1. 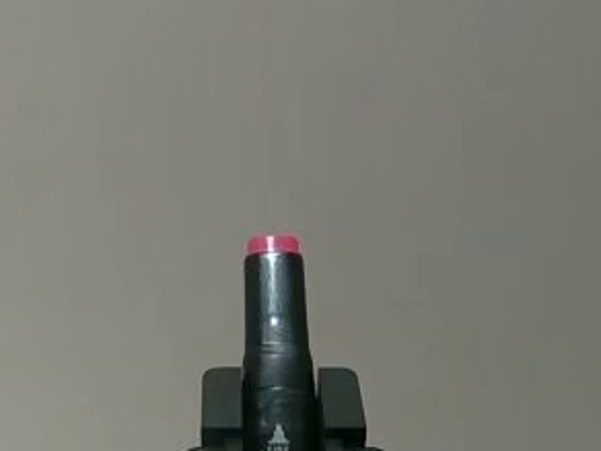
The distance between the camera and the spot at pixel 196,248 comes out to 30 cm.
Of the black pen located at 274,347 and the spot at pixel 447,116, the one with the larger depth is the spot at pixel 447,116.
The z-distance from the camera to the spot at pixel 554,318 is 28 cm.
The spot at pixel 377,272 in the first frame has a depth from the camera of 29 cm.
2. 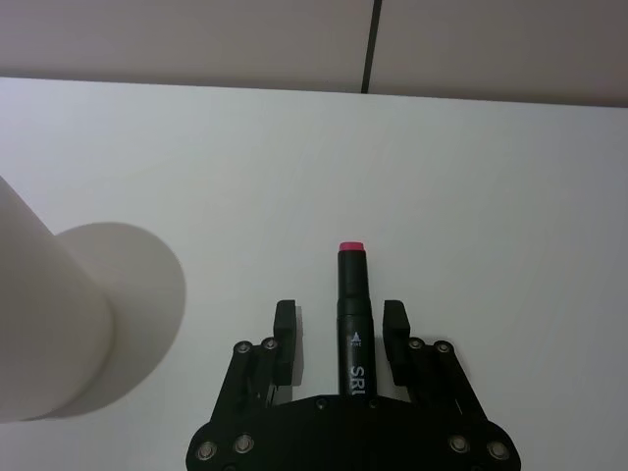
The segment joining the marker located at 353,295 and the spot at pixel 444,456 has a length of 7 cm.
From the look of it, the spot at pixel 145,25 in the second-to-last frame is 27 cm from the camera.
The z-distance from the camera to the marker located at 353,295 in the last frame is 16 cm.
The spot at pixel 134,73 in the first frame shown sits 28 cm from the camera.
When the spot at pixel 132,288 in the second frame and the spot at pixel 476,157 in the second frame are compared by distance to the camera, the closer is the spot at pixel 132,288 in the second frame.
